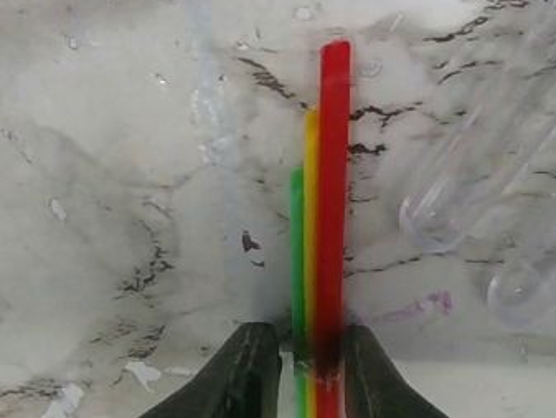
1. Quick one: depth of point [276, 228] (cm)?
Depth: 13.9 centimeters.
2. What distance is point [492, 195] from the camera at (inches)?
Point [492, 195] sits about 5.0 inches away.
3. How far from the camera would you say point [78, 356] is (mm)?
The depth is 167 millimeters.
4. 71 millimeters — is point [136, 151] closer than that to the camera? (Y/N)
N
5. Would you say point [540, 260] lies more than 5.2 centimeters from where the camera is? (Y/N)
Y
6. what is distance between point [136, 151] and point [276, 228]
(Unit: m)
approx 0.030 meters
